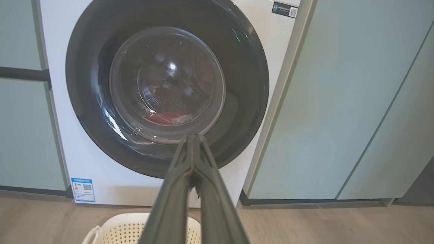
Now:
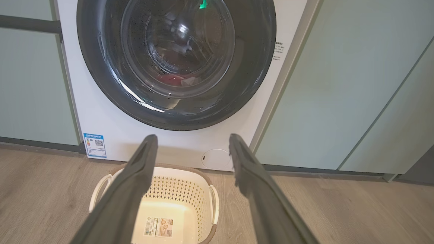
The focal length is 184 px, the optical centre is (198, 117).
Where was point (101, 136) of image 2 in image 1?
[90, 180]
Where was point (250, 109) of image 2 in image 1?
hidden
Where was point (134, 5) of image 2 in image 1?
[123, 53]
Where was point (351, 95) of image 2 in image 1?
[340, 126]
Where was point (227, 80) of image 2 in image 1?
[217, 120]
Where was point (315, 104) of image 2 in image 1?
[306, 136]
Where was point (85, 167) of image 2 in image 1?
[72, 213]
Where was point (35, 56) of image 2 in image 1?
[22, 103]
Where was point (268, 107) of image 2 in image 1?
[260, 142]
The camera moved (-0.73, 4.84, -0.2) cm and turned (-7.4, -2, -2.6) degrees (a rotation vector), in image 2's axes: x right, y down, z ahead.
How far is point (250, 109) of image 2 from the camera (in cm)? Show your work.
Same point in image 1: hidden, so can't triangulate
Estimated depth ~ 61.3 cm
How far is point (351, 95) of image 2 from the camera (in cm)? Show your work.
Same point in image 1: (340, 126)
Lens distortion: too large to triangulate
Estimated depth ~ 60.9 cm
